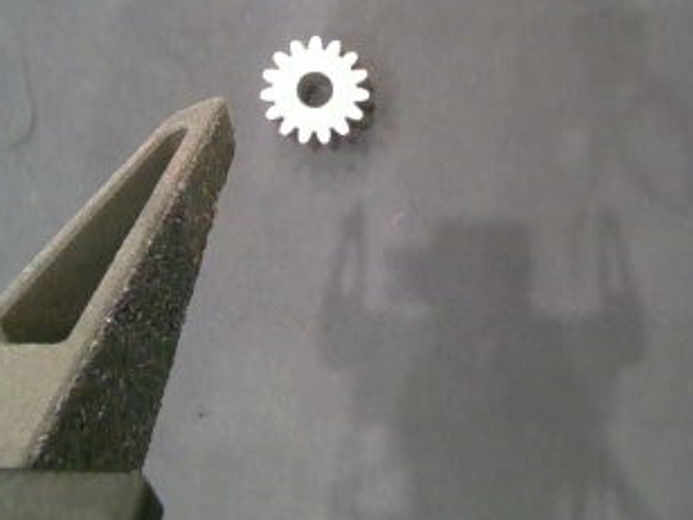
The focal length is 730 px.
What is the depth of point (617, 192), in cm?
30.9
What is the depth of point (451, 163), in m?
0.309
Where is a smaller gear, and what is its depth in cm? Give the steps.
Pixel: (318, 93)
Edge pixels: (264, 90), (370, 90)
Apparent size = 370 − 264 = 106 px
Actual size ≈ 4.1 cm
Distance = focal length × actual size ÷ apparent size = 730 × 4.1 ÷ 106 = 28.2 cm
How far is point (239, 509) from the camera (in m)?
0.297
